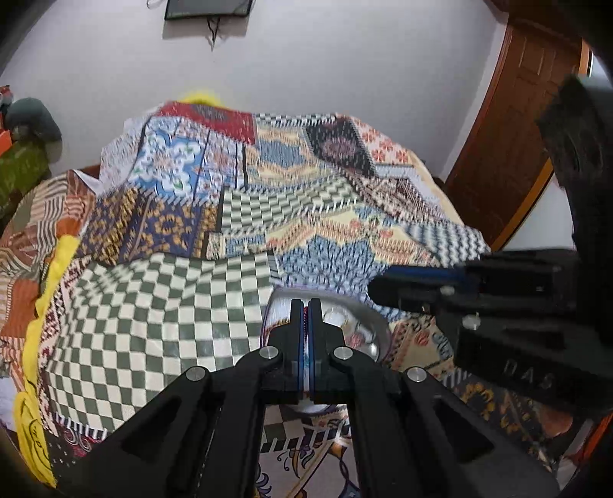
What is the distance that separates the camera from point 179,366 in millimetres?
147

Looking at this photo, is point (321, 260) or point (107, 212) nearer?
point (321, 260)

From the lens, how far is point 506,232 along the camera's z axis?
92.0 centimetres

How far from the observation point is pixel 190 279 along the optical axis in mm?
214

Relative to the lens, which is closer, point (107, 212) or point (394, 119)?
point (107, 212)

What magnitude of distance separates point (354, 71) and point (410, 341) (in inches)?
55.59

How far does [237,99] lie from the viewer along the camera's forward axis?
1011mm

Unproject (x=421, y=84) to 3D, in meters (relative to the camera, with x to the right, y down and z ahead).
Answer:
(0.787, -1.114, 1.195)

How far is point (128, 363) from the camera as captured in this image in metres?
0.127

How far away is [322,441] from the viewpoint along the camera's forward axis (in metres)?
0.130

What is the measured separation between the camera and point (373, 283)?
127mm

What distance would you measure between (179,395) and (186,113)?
533mm

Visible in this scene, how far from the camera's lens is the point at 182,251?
239 millimetres

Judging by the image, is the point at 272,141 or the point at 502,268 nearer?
the point at 502,268

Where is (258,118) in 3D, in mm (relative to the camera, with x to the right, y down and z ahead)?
(-140, -365, 590)

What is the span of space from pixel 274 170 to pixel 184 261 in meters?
0.284

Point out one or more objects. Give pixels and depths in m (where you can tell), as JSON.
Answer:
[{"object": "thin red strand", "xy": [305, 316]}, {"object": "wooden door", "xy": [510, 153]}, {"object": "yellow cloth", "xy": [42, 307]}, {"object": "box", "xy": [368, 322], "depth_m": 0.177}]

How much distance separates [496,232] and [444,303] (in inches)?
74.94
